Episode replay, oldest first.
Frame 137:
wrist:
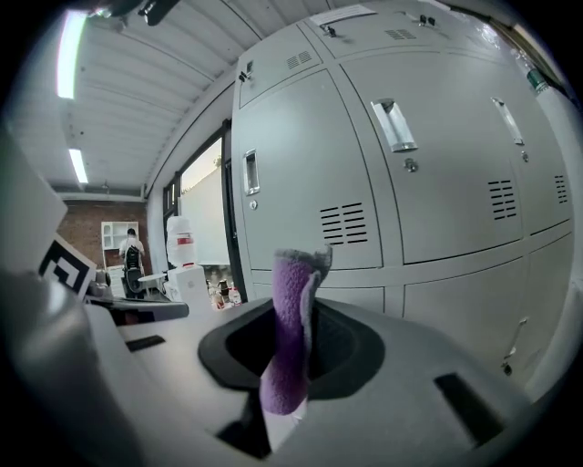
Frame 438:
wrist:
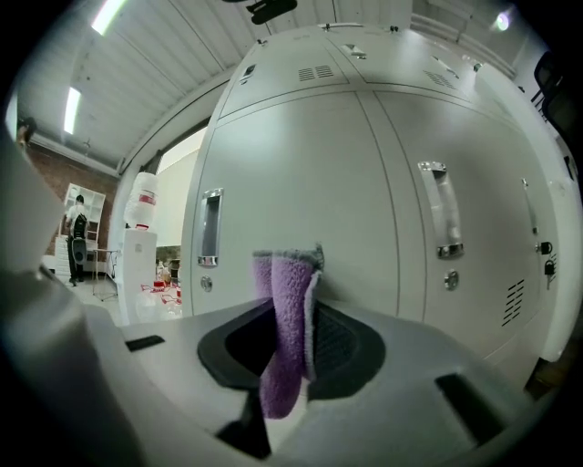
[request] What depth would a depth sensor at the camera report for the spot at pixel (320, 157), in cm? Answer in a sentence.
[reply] The depth is 15 cm.
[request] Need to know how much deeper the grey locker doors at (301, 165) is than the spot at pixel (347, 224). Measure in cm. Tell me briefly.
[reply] Looks like 2 cm.
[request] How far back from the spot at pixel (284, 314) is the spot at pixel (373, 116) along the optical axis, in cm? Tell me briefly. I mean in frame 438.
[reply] 5 cm.
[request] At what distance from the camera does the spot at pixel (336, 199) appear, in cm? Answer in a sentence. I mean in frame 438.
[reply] Its depth is about 14 cm.
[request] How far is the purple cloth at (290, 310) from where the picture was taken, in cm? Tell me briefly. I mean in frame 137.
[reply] Around 8 cm.
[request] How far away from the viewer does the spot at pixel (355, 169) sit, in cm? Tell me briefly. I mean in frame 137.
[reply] Somewhere near 20 cm.
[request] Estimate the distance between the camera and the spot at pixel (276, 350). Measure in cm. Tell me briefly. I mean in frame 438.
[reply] 9 cm or so.
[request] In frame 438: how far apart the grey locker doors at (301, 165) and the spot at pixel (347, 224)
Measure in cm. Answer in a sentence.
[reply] My estimate is 9 cm.
